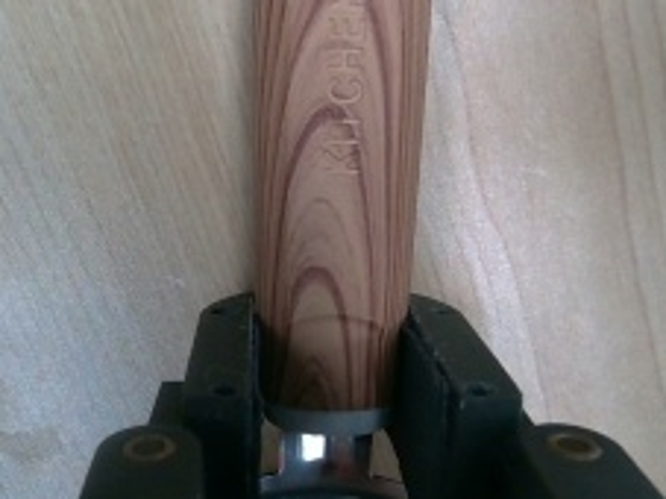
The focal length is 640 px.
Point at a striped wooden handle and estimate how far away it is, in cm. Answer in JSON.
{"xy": [344, 121], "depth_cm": 7.5}
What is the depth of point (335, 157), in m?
0.076
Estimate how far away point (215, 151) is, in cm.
9.9
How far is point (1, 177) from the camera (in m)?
0.100
